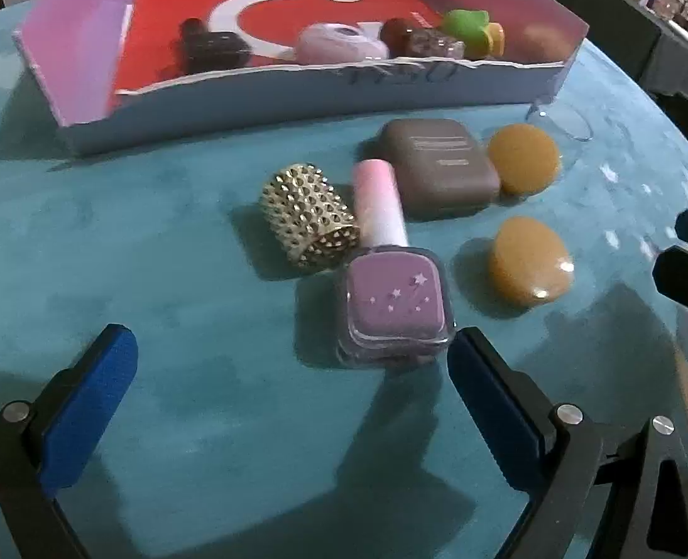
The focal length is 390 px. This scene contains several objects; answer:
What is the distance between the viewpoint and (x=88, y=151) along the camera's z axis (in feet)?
0.45

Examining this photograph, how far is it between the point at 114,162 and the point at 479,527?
0.20 metres

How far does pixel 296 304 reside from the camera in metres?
0.13

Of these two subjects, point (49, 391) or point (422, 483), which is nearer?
point (49, 391)

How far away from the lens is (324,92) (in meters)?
0.15

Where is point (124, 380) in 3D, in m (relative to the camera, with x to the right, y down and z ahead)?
(-0.061, 0.031, 0.096)

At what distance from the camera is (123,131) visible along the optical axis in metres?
0.13

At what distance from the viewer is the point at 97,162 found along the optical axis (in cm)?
14.0

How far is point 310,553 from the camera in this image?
91 mm

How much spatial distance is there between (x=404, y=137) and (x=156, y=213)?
0.11 meters

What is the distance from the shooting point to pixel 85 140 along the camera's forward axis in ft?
0.42

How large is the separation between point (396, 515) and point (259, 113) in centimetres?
16.3

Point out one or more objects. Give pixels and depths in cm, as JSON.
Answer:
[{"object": "tray", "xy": [293, 97], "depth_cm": 15.1}, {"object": "gold studded cylinder", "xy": [309, 222], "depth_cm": 12.6}, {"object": "purple nail polish bottle", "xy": [391, 291], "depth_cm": 11.7}, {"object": "teal mat", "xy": [10, 260], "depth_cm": 11.0}, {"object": "brown case", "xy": [441, 175], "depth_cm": 14.8}]

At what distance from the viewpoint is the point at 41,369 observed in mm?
97

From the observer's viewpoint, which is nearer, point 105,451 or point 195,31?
point 105,451

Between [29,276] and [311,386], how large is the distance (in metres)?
0.11

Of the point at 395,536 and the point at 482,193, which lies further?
the point at 482,193

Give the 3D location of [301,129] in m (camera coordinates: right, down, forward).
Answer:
(-0.019, -0.069, 0.171)
